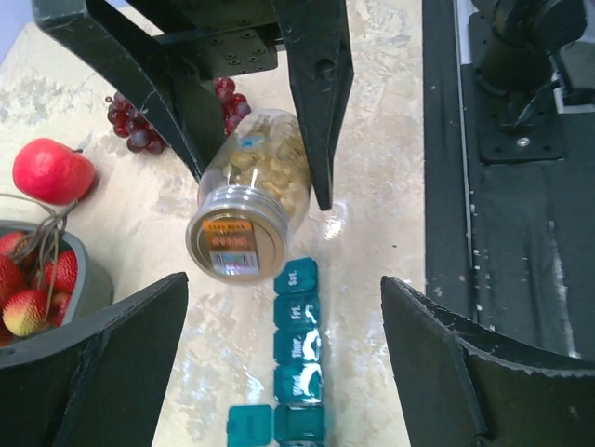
> Say which is more distant from the camera: the surface at (552,142) or the desk @ (372,112).
desk @ (372,112)
> When you look at this photo, can you tell me which of the two, the surface at (273,177) or the pill-organiser strip @ (297,345), is positioned farther away from the camera that took it?
pill-organiser strip @ (297,345)
> Estimate the camera's range to the surface at (308,426). In centimetres, please. Number only.
27.2
> I want the depth gap: how far behind the surface at (185,74) is the surface at (312,247)? In centimetres, please. Number only.
18.1
